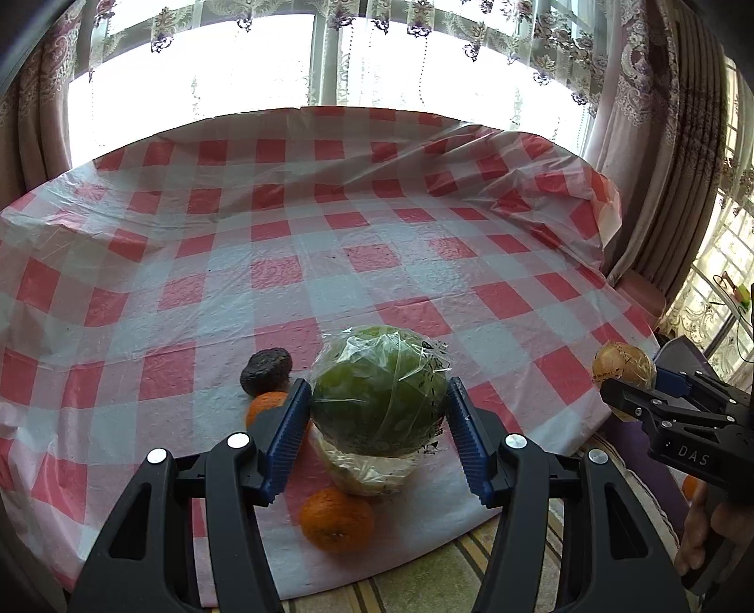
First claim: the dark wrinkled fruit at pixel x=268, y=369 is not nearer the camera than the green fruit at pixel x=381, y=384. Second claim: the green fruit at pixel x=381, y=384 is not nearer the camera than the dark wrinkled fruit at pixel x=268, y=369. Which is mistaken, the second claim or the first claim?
The second claim
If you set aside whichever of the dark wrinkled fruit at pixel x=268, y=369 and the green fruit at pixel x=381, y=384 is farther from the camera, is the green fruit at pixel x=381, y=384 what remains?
Yes
